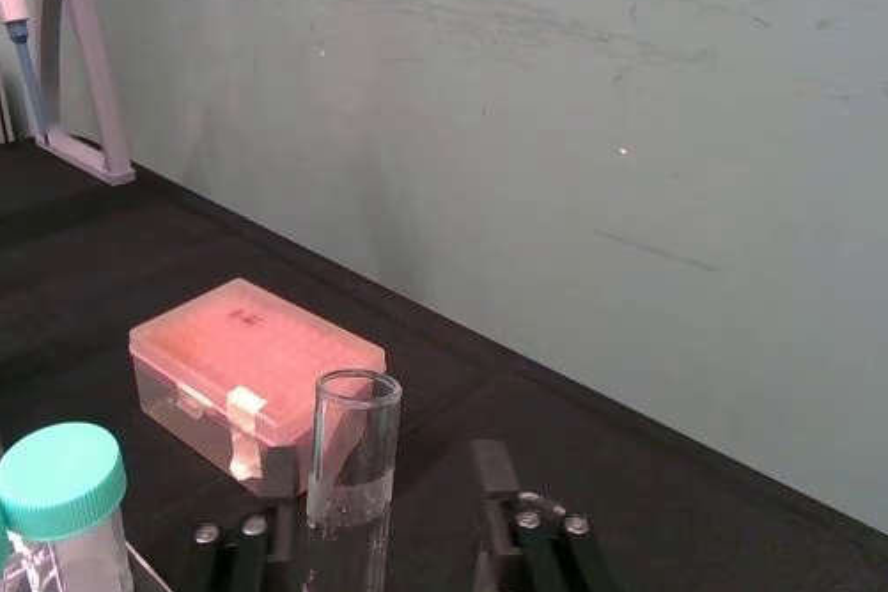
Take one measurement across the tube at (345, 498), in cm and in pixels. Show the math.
True size ≈ 1.7 cm
Edges: (307, 495), (390, 503)
Size in the image = √((390 − 307)² + (503 − 495)²) = 83 px
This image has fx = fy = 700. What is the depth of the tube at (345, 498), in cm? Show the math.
Depth = focal length × true size / size in the image = 700 × 1.7 / 83 = 14.3 cm
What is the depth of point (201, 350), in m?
0.37
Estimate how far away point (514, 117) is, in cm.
73.1
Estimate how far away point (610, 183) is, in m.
0.68
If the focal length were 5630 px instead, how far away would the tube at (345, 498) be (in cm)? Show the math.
Depth = focal length × true size / size in the image = 5630 × 1.7 / 83 = 115.3 cm
